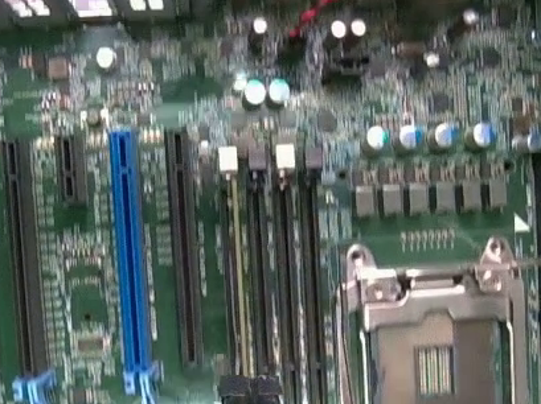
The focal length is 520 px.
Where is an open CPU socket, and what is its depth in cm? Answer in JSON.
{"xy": [438, 359], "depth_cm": 20.4}
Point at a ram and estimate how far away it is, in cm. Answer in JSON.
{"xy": [238, 266], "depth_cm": 20.2}
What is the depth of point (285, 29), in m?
0.201
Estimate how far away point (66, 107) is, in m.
0.200
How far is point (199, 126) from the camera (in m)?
0.202
